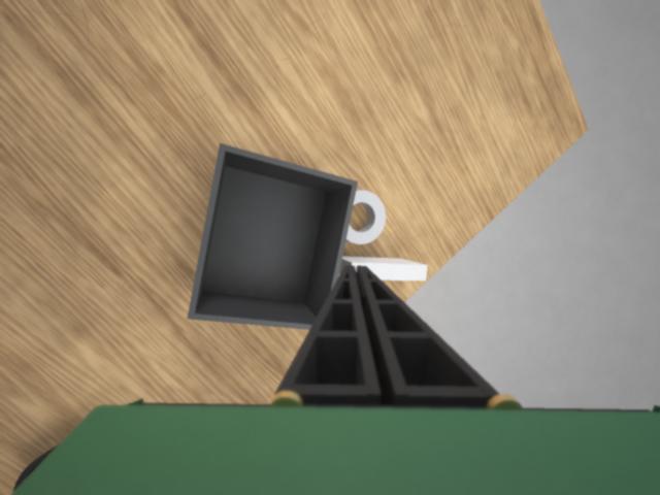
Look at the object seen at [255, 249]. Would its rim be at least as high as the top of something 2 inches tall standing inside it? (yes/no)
yes
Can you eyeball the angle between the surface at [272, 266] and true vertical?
90 degrees
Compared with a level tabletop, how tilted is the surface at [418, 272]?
0 degrees
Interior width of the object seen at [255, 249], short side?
4 inches
